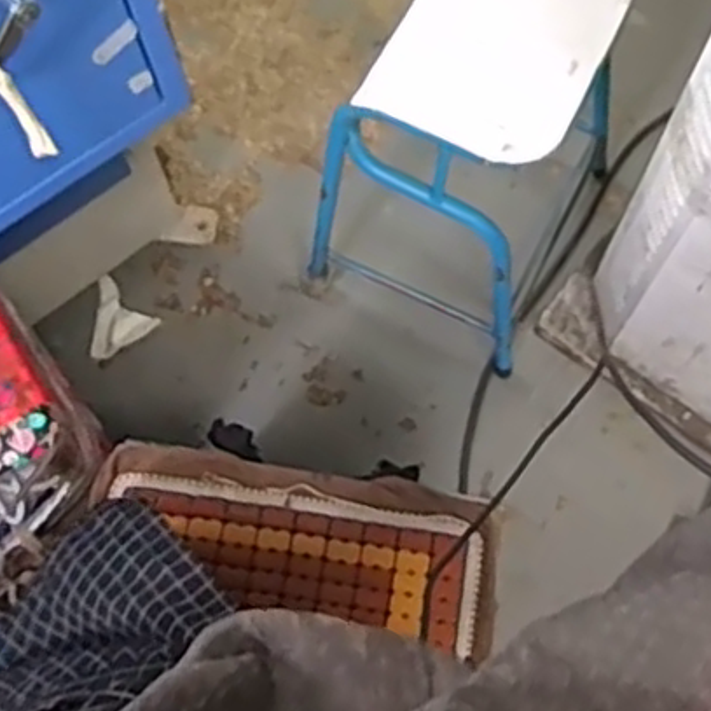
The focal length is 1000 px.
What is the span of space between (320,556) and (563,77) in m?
0.558

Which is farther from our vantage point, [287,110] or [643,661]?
[287,110]

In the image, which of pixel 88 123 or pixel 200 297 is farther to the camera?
pixel 200 297

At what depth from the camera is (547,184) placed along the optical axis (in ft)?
5.002

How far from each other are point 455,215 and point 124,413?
1.985 ft

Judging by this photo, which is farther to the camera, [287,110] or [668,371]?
[287,110]

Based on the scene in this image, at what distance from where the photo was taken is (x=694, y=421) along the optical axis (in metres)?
1.400

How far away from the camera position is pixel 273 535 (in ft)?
2.890

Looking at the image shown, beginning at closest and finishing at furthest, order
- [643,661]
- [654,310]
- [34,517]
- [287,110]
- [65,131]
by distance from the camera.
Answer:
[643,661] < [65,131] < [34,517] < [654,310] < [287,110]

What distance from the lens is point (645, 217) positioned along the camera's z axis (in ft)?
3.797

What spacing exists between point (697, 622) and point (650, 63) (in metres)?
1.515

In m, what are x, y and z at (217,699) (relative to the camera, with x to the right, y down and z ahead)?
(-0.058, 0.147, 0.446)

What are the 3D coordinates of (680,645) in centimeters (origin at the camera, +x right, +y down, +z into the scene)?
(13.6, 12.1, 41.7)

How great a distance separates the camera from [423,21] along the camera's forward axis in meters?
1.078

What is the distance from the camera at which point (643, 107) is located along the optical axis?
5.256ft

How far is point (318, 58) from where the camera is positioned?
1.639 metres

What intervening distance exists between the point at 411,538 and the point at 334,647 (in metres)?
0.418

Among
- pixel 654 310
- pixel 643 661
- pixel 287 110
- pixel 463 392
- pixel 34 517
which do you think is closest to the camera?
pixel 643 661

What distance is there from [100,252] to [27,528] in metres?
0.508

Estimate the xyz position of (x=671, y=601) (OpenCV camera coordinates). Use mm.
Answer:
(137, 106, 430)

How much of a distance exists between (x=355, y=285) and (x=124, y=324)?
34.3 cm

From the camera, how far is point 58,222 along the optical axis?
1.278 meters

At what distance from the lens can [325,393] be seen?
147.5 centimetres
